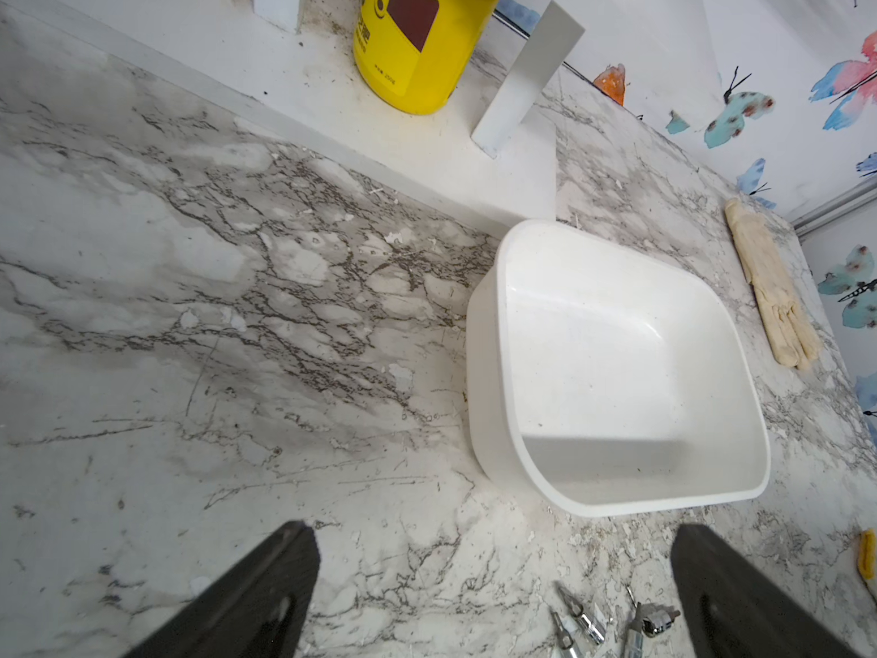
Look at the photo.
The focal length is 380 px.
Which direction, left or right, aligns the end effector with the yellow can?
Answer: left
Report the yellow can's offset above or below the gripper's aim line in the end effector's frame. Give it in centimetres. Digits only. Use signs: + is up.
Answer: +12.9
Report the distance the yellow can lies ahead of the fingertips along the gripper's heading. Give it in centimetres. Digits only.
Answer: 21.2
